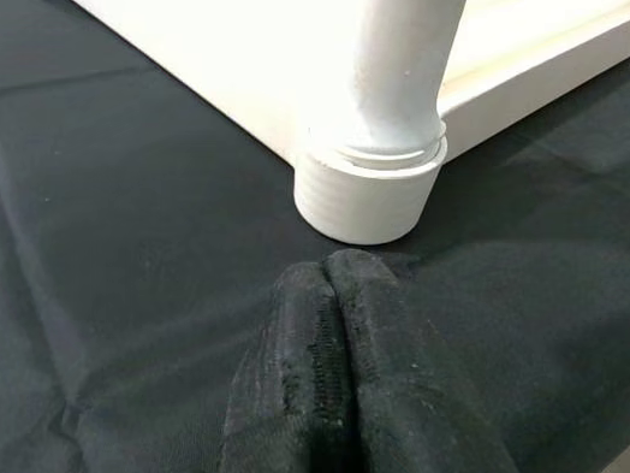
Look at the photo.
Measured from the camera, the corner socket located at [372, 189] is 160 mm away.
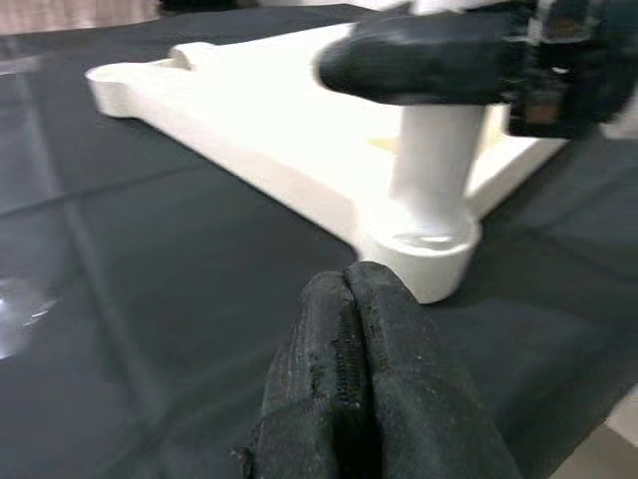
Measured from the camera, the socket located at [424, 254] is 169 mm away.
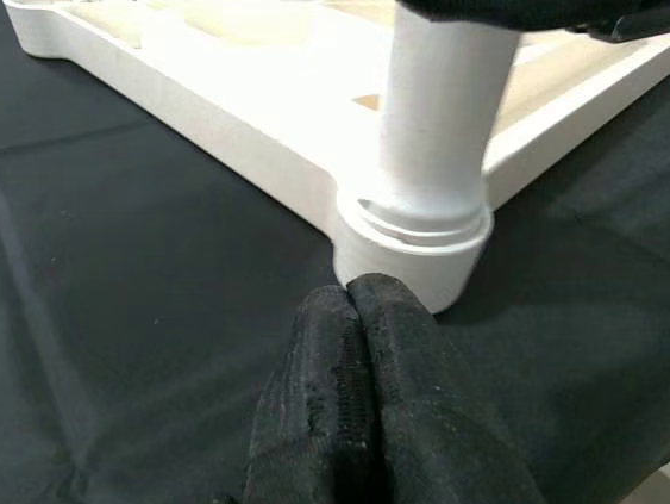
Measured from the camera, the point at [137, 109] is 285 mm away.
